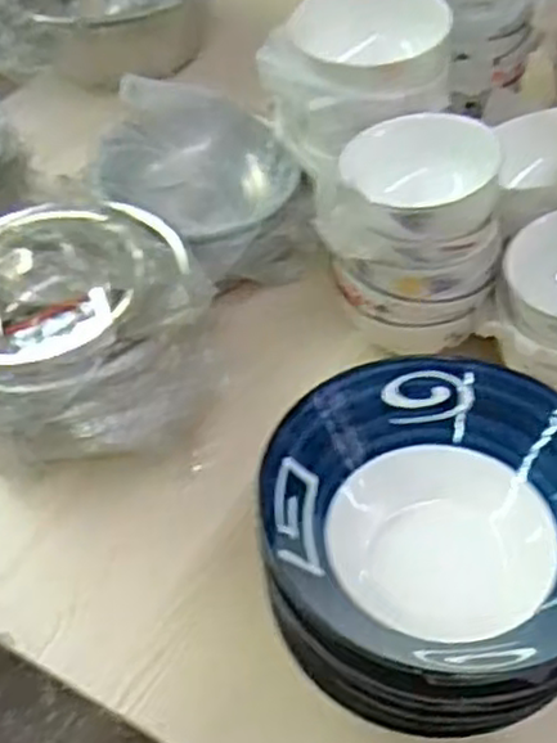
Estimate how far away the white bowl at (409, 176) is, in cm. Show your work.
Opposite edges: (336, 172), (499, 172)
Physical size ~ 11.3 cm
Apparent size = 499 - 336 = 163 px
Focal length ~ 870 px
Depth = focal length * physical size / apparent size = 870 * 11.3 / 163 = 60.3 cm
